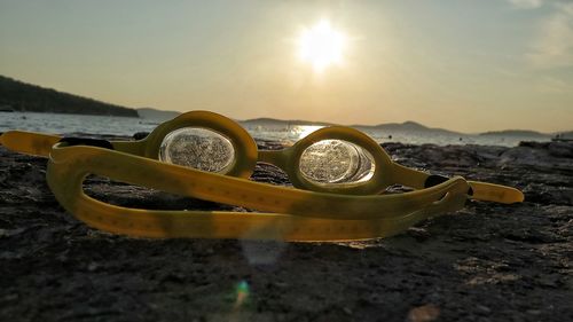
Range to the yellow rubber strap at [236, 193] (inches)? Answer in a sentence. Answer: Its depth is about 8.5 in.
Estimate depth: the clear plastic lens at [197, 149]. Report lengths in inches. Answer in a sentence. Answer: I'd say 11.4 in.
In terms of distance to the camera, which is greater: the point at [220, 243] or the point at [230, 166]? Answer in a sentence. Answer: The point at [230, 166] is farther.
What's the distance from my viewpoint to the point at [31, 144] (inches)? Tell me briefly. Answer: 11.1 in or so.
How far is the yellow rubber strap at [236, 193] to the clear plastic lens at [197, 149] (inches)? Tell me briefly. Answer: Estimated: 3.2 in.
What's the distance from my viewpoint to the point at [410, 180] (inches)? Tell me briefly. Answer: Roughly 12.0 in.
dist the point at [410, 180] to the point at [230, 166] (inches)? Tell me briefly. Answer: Somewhere around 3.7 in.
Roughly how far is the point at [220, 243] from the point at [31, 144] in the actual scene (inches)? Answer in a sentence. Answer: The distance is about 4.6 in.
